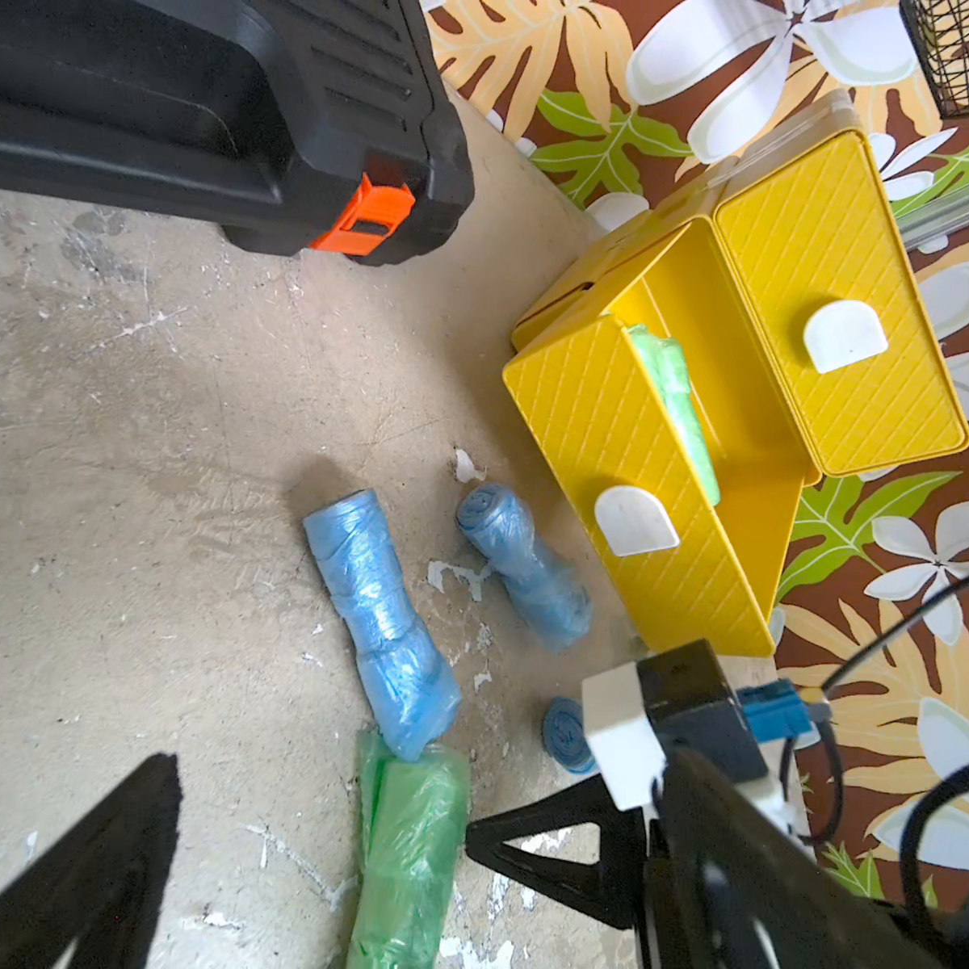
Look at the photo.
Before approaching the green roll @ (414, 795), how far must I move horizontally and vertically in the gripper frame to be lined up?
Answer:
Left: 0.2 inches / down: 5.0 inches.
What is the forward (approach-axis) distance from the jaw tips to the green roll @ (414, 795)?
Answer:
3.3 inches.
